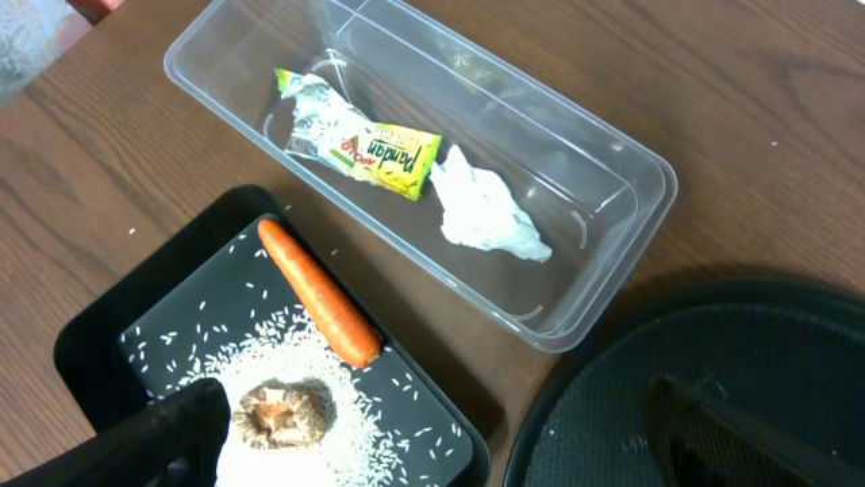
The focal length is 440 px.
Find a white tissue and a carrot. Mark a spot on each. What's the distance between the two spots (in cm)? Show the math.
White tissue: pixel (488, 223), depth ≈ 31.6 cm
Carrot: pixel (346, 330), depth ≈ 31.1 cm
Gap across the image ≈ 12.6 cm
Depth gap = 31.6 − 31.1 = 0.5 cm
Total distance = √(gap across the image² + depth gap²) = √(12.6² + 0.5²) = 12.6 cm
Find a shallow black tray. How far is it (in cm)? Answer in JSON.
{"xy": [106, 387], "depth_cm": 32.3}
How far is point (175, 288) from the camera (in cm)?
35.0
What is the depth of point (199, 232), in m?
0.332
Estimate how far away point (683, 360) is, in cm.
31.2
